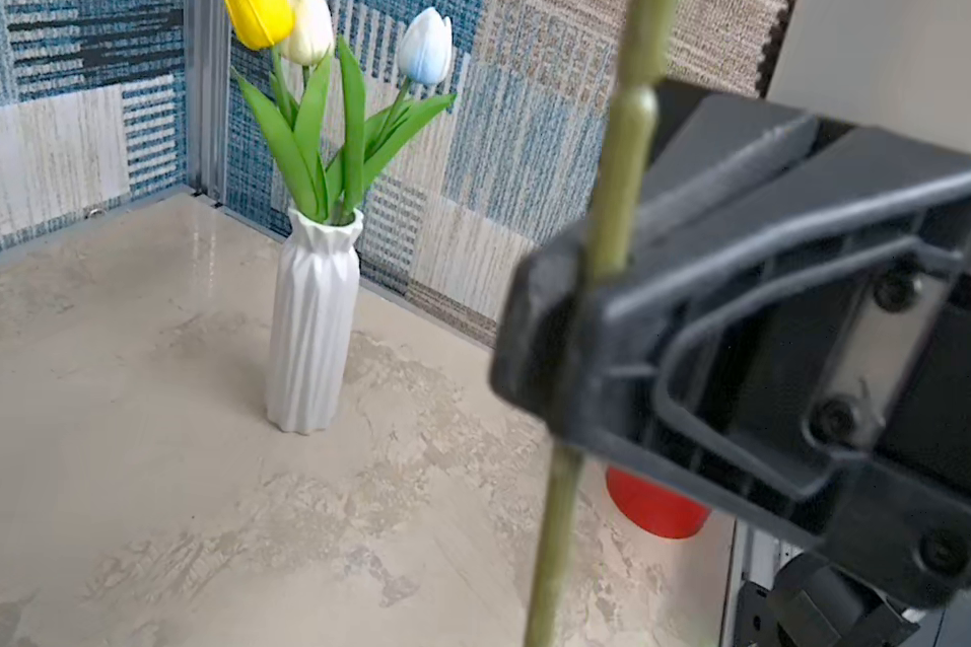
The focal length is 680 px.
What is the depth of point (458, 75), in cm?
69.2
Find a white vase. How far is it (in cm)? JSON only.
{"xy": [317, 284], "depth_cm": 49.1}
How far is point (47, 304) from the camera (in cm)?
59.9
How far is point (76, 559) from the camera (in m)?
0.443
